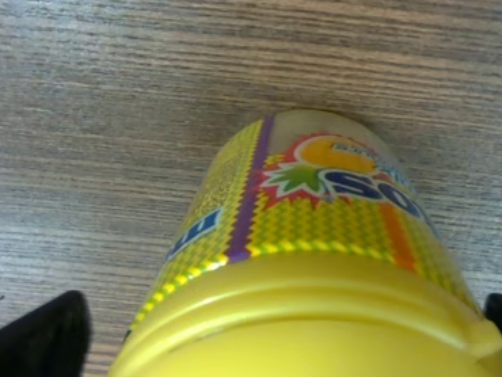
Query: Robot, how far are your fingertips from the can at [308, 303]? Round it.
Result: The can at [308, 303] is 4 cm away.
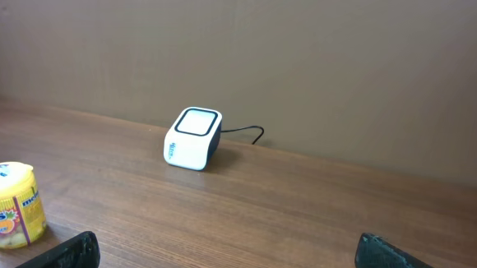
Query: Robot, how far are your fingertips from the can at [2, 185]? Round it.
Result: The can at [2, 185] is 31 cm away.
